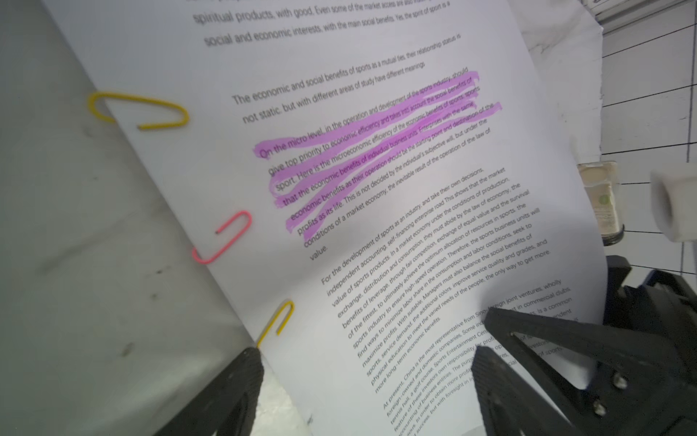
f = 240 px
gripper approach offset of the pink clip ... 0.02m.
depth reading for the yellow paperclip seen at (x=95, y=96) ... 0.07m.
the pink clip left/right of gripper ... Left.
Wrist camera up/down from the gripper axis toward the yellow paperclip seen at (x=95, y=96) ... Up.
